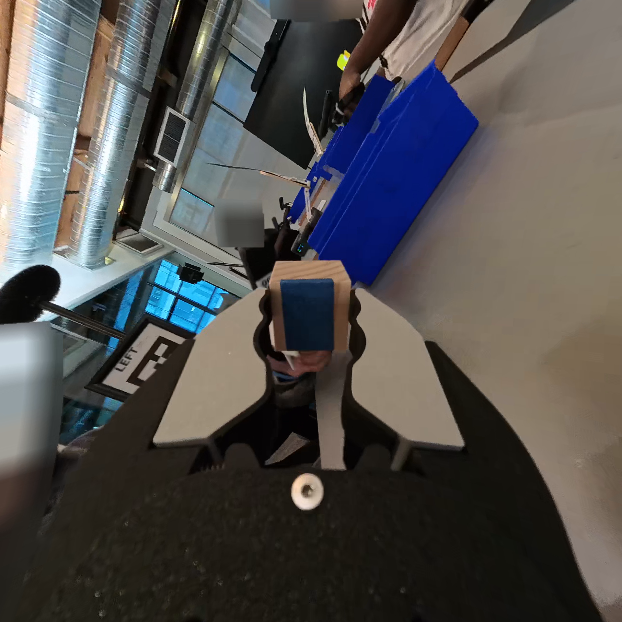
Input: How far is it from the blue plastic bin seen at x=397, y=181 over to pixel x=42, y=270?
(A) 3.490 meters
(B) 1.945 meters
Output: B
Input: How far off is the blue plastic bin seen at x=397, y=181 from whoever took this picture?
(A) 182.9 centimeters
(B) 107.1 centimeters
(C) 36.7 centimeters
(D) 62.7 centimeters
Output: C
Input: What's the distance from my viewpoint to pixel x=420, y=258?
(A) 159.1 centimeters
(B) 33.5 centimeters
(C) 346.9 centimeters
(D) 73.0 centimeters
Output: B
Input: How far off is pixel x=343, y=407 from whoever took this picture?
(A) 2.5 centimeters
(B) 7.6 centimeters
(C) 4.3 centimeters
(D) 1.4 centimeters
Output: B
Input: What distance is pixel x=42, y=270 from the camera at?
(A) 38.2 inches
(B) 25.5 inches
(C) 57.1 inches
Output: C
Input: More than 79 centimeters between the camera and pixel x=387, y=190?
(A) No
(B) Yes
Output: A
